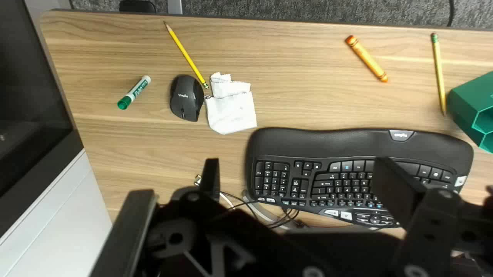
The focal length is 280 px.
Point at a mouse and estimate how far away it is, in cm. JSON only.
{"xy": [186, 97], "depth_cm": 55.3}
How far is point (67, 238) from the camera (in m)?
0.927
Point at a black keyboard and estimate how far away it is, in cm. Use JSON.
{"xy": [324, 144], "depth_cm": 59.1}
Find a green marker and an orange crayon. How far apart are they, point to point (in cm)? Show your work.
Green marker: at (133, 92), depth ≈ 51.5 cm
Orange crayon: at (366, 59), depth ≈ 50.3 cm
Gap across the image ≈ 42.2 cm
Depth gap = 51.5 − 50.3 = 1.2 cm
Straight-line distance = √(gap across the image² + depth gap²) = √(42.2² + 1.2²) = 42.2 cm
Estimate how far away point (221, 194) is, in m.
0.745
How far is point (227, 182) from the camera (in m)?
0.724
